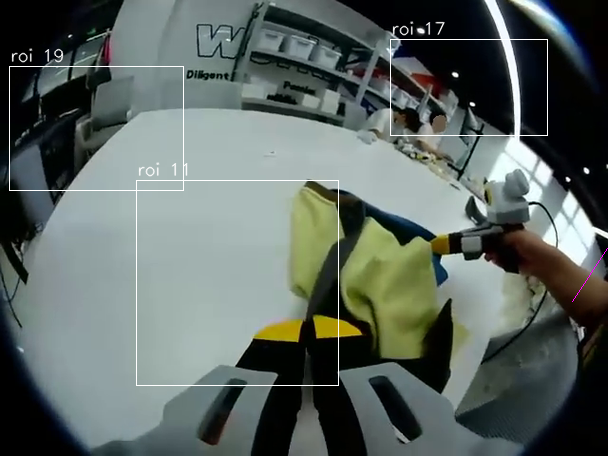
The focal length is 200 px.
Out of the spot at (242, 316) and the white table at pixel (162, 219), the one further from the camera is the white table at pixel (162, 219).
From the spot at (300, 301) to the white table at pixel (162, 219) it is 19.4 cm.
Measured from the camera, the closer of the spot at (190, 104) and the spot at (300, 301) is the spot at (300, 301).
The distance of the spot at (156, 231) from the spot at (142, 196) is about 8.9 cm.
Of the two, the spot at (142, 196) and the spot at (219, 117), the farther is the spot at (219, 117).
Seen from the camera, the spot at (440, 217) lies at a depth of 50.9 cm.
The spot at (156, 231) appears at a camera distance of 18.9 cm.
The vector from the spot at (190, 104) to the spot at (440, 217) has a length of 118.5 cm.
